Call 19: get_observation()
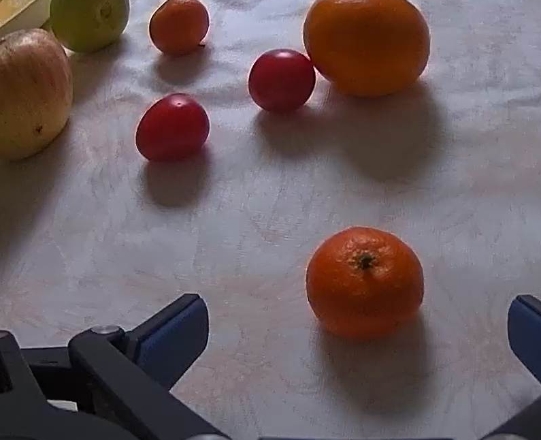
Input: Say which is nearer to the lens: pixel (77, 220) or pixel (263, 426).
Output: Pixel (263, 426)
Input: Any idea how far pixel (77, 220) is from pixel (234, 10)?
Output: About 17 cm
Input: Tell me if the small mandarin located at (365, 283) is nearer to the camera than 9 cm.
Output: Nope
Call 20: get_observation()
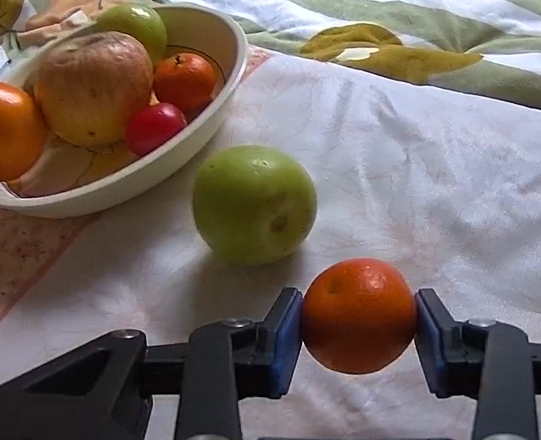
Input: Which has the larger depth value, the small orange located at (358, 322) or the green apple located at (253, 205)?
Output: The green apple
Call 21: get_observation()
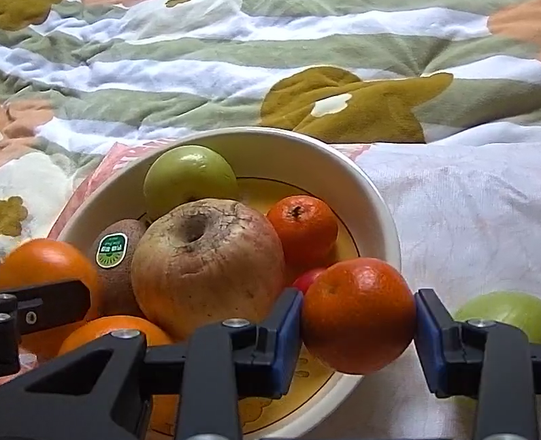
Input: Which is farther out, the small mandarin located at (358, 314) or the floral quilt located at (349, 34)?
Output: The floral quilt
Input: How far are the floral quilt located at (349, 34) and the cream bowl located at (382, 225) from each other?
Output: About 57 cm
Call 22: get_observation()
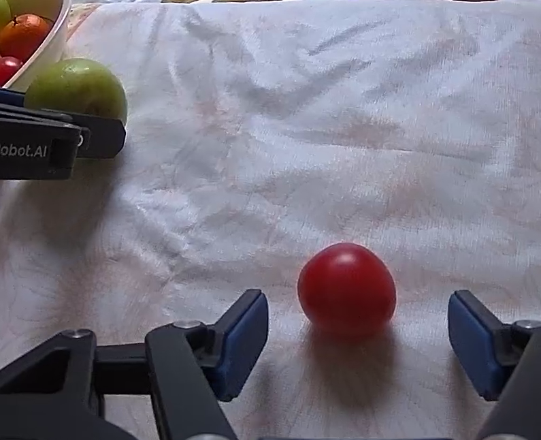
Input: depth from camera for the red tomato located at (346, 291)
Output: About 16 cm
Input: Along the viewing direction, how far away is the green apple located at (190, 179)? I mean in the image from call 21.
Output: About 27 cm
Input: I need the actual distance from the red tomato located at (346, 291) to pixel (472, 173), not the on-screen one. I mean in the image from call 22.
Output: About 9 cm
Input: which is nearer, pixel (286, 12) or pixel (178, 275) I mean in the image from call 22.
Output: Pixel (178, 275)
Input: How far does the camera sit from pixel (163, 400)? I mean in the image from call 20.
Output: About 19 cm
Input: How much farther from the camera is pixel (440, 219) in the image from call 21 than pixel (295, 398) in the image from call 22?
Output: 11 cm
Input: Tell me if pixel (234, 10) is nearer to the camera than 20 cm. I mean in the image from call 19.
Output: Nope
